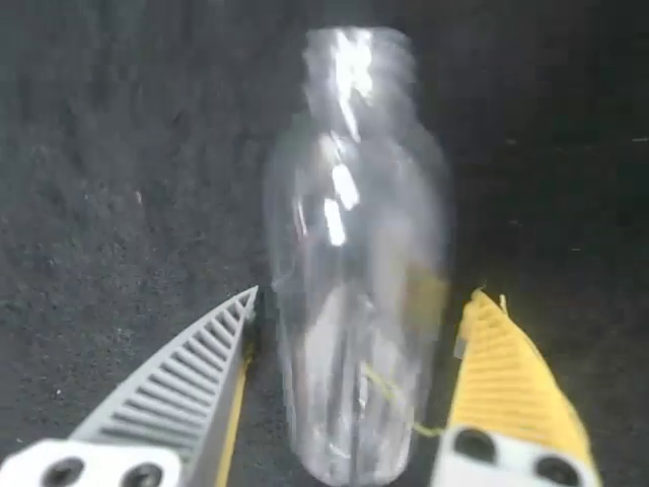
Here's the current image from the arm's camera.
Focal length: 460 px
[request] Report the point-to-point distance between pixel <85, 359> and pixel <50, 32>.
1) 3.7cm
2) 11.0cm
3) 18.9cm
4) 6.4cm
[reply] 2
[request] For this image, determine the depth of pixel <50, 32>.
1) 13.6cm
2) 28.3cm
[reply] 1
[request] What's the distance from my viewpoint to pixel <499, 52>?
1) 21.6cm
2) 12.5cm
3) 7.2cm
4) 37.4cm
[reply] 2
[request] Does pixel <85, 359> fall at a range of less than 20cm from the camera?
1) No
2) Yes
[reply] 2
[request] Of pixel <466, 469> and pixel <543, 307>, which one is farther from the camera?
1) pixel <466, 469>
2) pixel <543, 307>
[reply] 2
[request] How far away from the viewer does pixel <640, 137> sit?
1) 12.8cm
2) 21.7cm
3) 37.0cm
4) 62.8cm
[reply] 1
